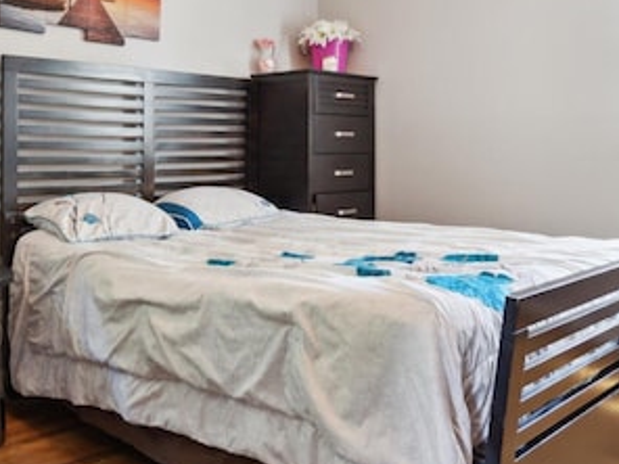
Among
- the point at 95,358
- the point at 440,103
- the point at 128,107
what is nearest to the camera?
the point at 95,358

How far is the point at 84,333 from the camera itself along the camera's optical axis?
8.11 feet

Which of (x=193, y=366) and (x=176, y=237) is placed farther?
(x=176, y=237)

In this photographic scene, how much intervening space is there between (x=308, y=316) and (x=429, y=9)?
289cm

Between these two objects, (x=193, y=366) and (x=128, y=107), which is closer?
(x=193, y=366)

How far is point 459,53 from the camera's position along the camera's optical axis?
13.6 ft

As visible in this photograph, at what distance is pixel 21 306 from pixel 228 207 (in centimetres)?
115

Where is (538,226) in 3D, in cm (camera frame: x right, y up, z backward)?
(116, 4, -394)

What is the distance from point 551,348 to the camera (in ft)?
6.09

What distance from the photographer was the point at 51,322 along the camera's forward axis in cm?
263

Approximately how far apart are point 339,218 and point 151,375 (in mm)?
1906

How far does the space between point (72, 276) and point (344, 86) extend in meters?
2.19

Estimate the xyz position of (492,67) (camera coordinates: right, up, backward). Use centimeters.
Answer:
(97, 89, -403)

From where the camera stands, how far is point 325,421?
69.4 inches

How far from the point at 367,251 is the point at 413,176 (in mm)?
1803

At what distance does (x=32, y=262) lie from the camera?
2751 mm

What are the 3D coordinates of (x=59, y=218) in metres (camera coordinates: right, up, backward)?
(-1.03, 0.06, -2.84)

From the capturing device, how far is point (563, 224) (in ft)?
12.7

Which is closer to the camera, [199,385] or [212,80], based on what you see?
[199,385]

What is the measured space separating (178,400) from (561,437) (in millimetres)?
1053

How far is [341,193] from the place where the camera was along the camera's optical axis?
4.24 m

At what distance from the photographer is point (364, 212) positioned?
4.42m

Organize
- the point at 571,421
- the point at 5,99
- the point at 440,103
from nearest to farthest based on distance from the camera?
the point at 571,421
the point at 5,99
the point at 440,103
